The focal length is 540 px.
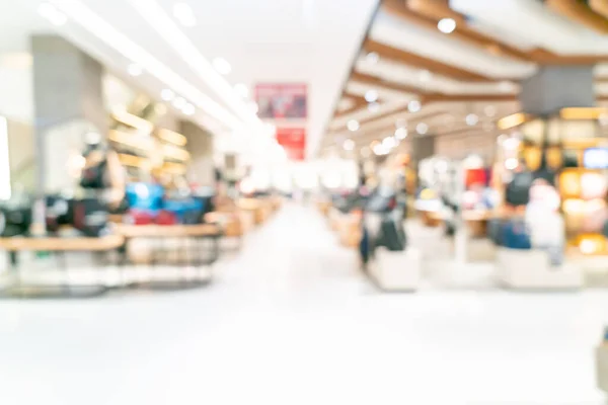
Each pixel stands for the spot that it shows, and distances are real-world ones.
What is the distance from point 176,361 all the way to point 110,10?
4.21 metres

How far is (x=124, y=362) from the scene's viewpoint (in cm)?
396

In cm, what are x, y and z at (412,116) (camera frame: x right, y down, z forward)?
(348, -273, 1716)

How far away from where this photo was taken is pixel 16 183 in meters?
8.41

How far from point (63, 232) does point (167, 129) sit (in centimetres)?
1256

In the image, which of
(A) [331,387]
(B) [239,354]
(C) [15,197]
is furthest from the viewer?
(C) [15,197]

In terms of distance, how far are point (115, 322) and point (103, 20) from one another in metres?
3.75

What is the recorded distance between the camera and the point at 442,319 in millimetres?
5184

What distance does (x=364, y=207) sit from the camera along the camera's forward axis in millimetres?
8312

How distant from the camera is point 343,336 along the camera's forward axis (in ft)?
15.1

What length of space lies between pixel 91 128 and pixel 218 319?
573 cm

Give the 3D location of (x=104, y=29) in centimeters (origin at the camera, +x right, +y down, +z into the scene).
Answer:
(-260, -226, 703)

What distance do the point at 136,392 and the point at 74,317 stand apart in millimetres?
2221

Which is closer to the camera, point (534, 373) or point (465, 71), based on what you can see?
point (534, 373)

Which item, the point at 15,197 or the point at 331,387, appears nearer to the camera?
the point at 331,387

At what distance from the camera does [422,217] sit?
17062 millimetres

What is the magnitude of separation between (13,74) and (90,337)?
659cm

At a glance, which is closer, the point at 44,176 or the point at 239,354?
the point at 239,354

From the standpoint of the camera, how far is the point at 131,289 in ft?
21.7

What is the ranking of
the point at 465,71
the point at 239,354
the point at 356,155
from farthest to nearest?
1. the point at 356,155
2. the point at 465,71
3. the point at 239,354

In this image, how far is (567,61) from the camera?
8750 millimetres

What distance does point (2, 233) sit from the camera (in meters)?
6.37

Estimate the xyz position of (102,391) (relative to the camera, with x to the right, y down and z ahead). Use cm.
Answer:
(-128, 121, 343)
